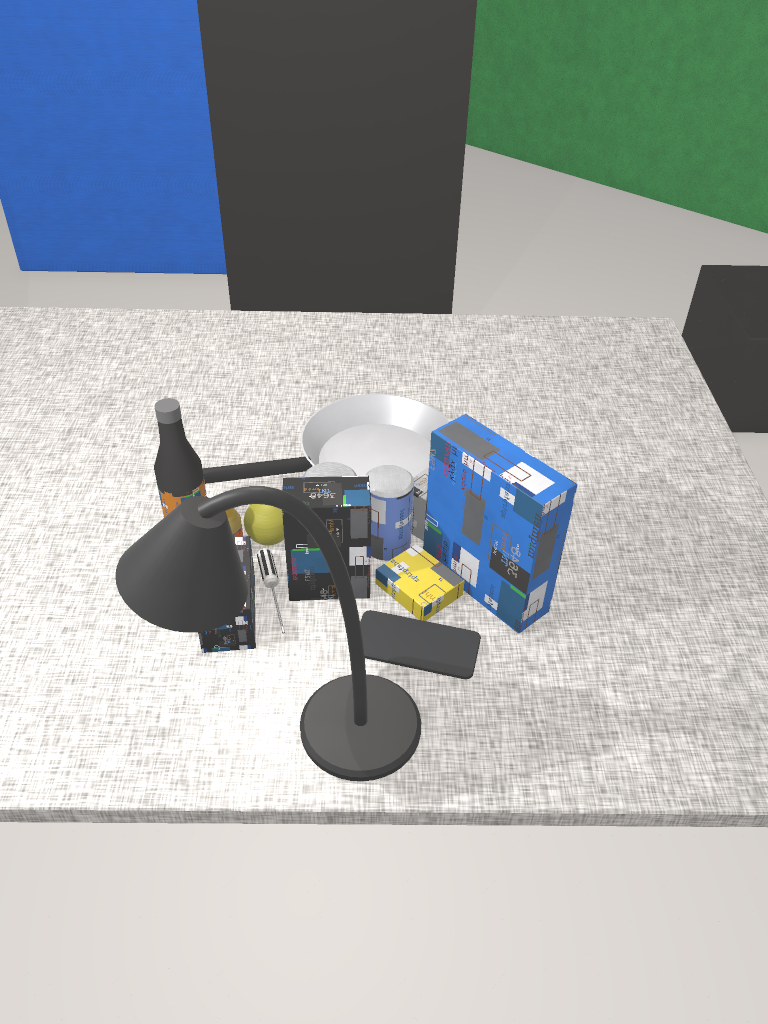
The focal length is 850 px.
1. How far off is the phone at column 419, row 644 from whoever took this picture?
around 1.05 m
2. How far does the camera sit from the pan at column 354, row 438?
around 1.36 m
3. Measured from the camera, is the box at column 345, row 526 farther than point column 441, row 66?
no
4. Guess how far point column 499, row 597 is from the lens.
around 1.07 m
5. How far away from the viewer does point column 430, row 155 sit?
around 2.33 m
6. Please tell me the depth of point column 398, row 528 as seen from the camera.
around 1.12 m
